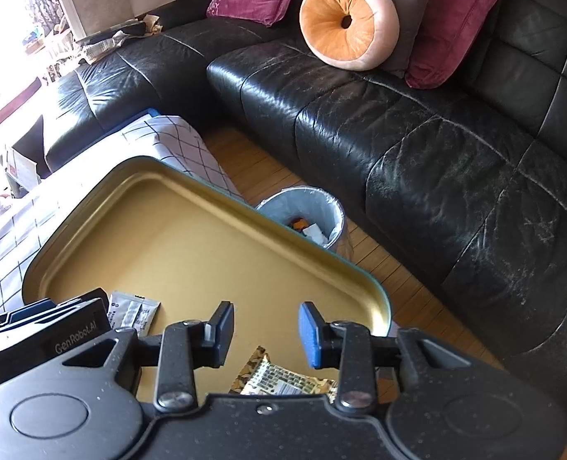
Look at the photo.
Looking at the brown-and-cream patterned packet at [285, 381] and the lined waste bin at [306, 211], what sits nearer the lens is the brown-and-cream patterned packet.
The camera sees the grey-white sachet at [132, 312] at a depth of 23.2 centimetres.
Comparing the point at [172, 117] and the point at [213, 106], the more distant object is the point at [213, 106].
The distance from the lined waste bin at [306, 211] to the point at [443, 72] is 60.6 centimetres.
